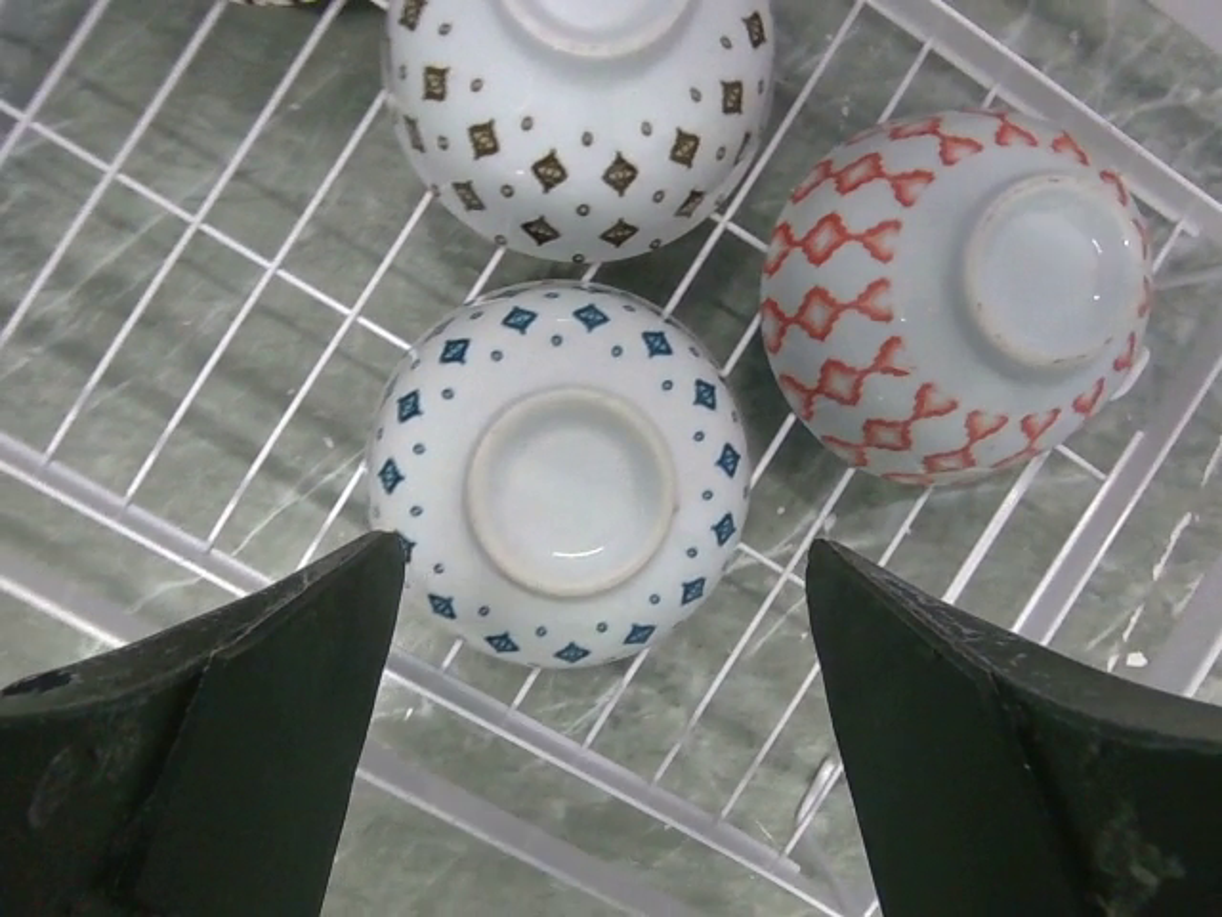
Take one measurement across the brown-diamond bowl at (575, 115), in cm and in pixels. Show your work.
Real size ≈ 10.2 cm
Opposite edges: (396, 131), (762, 131)
Size in pixels = 762 − 396 = 366 px
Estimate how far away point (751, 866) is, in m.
0.294
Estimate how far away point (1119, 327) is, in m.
0.194
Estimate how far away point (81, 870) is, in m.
0.068
